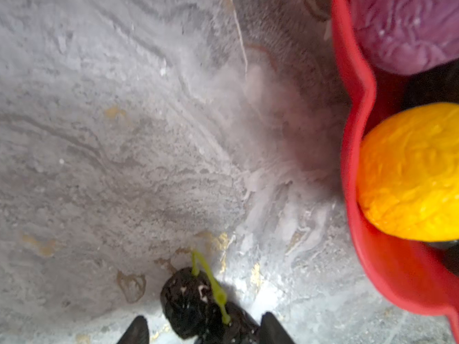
Relative to the jaws, the side-to-side position of the yellow lemon at (450, 168) is 8cm to the right.
The up/down offset of the yellow lemon at (450, 168) from the tool axis, in the gripper's frame, is 6cm up.
Measured from the camera, the yellow lemon at (450, 168) is 8cm away.
